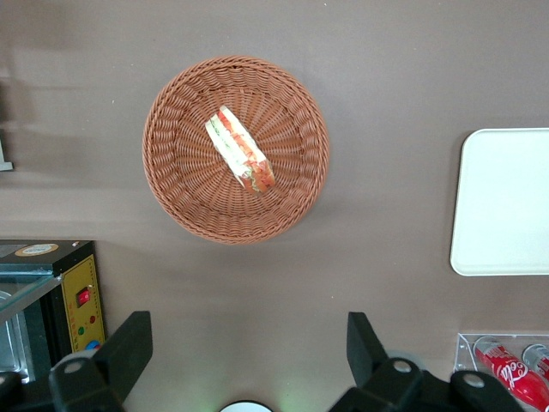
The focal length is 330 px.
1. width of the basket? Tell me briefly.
Just about 291 millimeters.
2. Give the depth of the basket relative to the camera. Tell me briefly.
It's roughly 579 millimeters from the lens.
